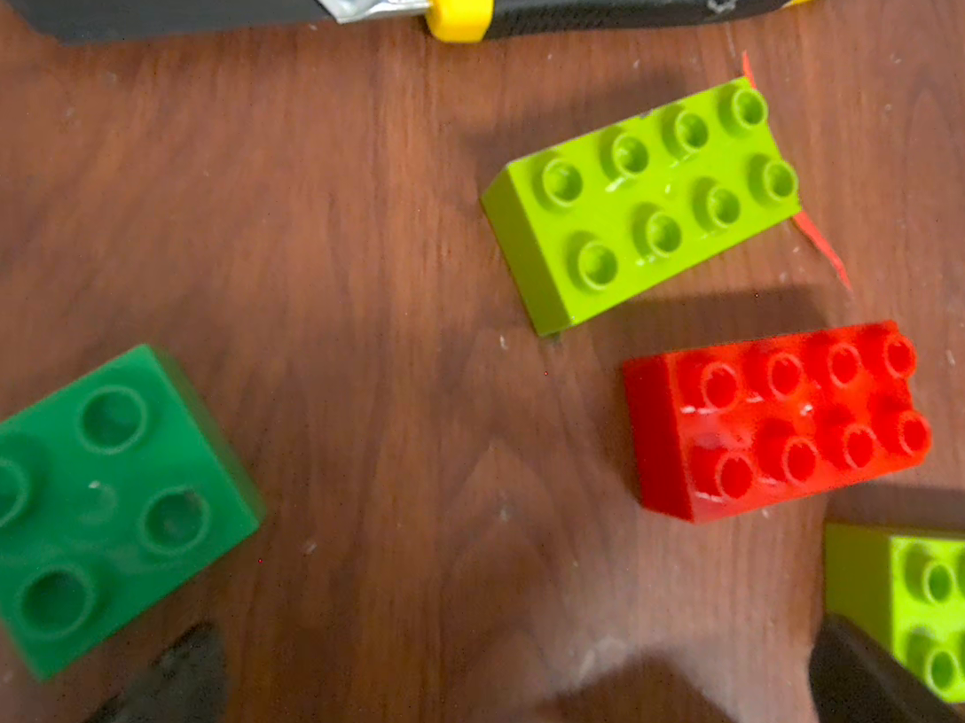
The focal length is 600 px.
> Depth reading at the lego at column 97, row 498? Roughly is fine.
83 mm
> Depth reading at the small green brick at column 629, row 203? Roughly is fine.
120 mm
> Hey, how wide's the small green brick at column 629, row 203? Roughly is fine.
31 mm
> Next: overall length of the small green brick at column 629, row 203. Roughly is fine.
65 mm
